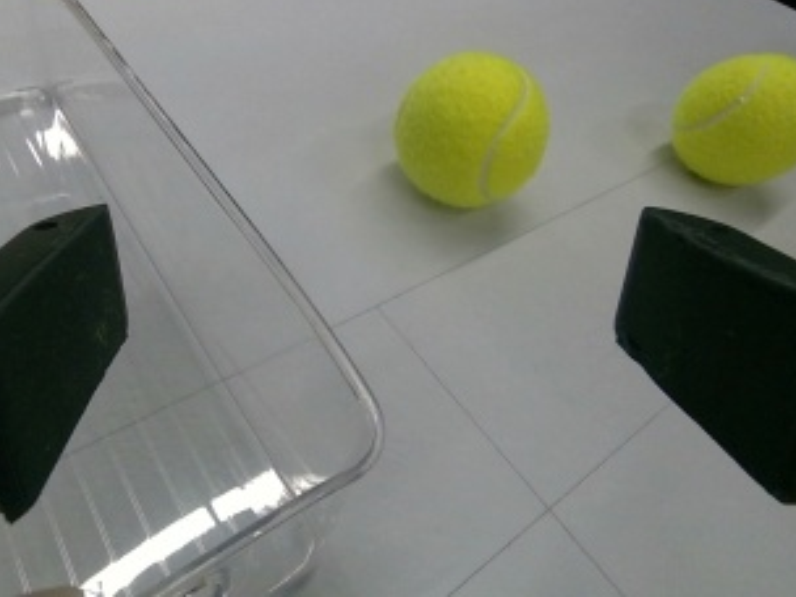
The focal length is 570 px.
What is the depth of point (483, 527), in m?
0.17
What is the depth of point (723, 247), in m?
0.07
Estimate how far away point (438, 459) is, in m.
0.18
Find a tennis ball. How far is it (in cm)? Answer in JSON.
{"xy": [472, 126], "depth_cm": 22.1}
